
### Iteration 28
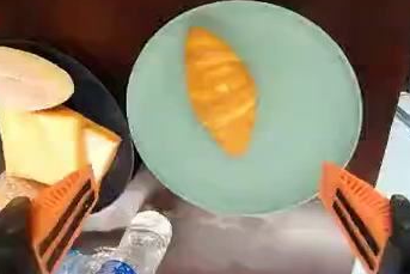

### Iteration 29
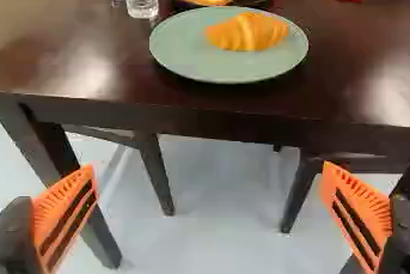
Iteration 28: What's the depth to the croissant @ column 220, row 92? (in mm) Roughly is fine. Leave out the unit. 272
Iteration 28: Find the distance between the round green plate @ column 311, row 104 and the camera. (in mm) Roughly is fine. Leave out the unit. 303
